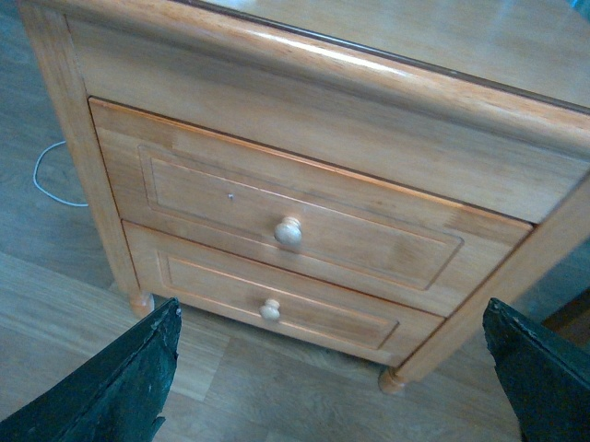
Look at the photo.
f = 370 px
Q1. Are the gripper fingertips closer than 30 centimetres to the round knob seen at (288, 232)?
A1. yes

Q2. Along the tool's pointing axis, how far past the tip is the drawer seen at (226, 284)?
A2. About 27.8 centimetres.

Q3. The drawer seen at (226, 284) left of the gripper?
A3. yes

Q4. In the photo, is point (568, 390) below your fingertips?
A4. Yes.

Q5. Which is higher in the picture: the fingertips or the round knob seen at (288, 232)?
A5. The round knob seen at (288, 232).

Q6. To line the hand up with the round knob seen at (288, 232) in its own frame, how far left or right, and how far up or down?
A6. 1.5 centimetres left, then 9.9 centimetres down.

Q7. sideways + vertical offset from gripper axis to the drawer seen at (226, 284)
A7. 9.4 centimetres left, then 21.9 centimetres down.

